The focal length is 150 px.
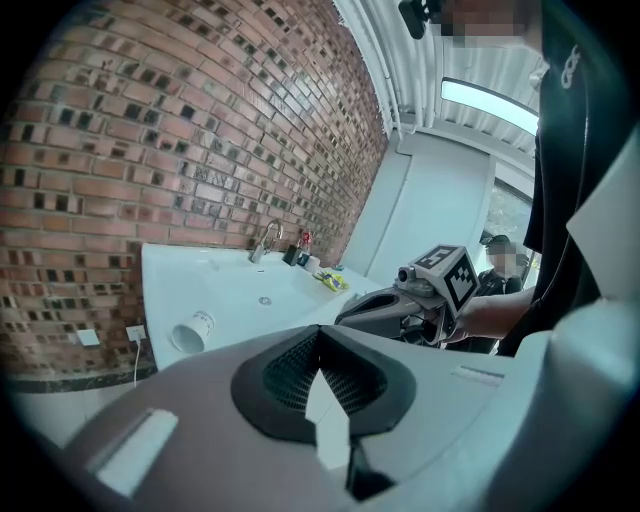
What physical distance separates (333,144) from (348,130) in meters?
0.229

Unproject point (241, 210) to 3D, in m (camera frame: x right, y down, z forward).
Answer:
(-0.375, -0.199, 0.647)

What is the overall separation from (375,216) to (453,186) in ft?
3.372

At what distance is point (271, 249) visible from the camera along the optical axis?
0.918m

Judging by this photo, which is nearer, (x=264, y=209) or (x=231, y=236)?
(x=231, y=236)

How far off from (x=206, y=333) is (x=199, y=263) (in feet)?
1.325

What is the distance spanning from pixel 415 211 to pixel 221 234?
6.139 ft

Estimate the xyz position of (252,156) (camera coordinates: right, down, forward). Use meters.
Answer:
(-0.303, -0.424, 0.564)

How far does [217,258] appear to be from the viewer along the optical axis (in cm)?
60.1

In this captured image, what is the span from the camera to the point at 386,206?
174.2 cm

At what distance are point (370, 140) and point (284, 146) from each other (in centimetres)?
111.8

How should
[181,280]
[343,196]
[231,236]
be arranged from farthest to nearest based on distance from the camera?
[343,196] → [231,236] → [181,280]

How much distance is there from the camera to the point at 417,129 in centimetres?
140.1

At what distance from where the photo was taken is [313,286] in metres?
0.912

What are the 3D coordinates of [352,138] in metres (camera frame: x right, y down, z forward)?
(0.255, -0.945, 1.059)

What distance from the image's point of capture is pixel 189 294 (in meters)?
0.363

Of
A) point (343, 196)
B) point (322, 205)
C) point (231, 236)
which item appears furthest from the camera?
point (343, 196)

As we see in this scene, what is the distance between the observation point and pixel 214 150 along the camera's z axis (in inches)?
16.95

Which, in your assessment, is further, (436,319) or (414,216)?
(414,216)

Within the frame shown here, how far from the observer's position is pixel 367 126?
114.3cm

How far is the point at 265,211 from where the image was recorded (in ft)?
2.503

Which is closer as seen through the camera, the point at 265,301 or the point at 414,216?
the point at 265,301

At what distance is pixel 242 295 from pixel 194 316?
1.022ft
